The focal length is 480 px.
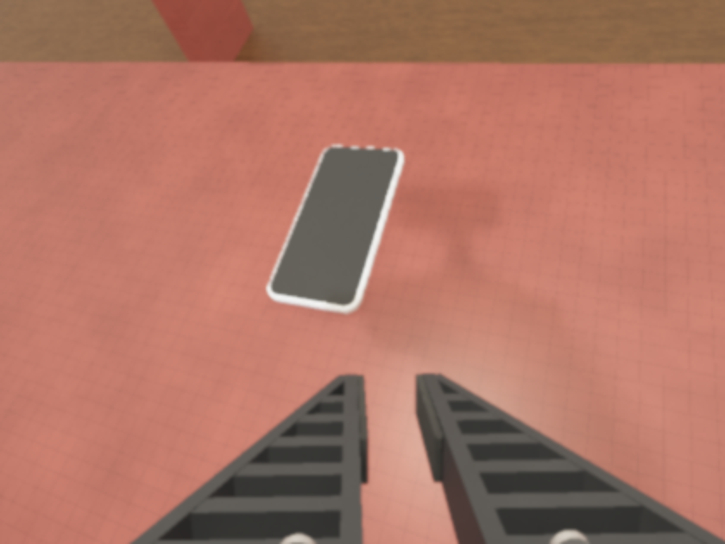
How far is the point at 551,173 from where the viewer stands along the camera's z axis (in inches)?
13.47

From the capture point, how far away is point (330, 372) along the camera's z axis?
30.3 centimetres

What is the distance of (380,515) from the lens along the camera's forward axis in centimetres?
25.8

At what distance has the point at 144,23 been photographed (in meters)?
2.39

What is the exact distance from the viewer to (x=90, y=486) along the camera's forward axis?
30.0 cm

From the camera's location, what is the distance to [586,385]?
0.27 m

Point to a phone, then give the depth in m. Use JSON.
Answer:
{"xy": [337, 228], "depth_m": 0.348}

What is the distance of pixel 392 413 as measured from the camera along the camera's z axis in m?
0.28

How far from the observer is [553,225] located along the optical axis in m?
0.32

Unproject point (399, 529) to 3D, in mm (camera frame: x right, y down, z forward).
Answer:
(19, 135, 253)

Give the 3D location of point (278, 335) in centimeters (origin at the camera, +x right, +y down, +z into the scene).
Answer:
(-5.8, 4.4, 32.4)

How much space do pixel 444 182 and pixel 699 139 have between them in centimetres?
17.6

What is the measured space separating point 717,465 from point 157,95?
0.55 m

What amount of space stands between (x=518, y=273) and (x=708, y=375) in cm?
11.2
